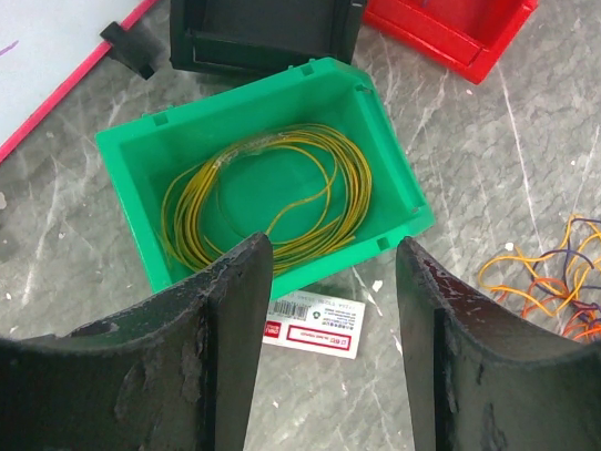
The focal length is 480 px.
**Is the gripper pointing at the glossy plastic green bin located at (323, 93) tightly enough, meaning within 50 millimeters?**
No.

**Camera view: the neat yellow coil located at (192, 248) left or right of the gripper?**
Left.

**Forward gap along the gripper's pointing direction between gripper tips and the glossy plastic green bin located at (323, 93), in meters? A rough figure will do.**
0.17 meters.

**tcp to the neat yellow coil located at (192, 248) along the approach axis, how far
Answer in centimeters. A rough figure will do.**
8 centimeters.

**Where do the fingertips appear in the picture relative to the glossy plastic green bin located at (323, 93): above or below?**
Below.

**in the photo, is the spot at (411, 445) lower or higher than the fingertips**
Lower.

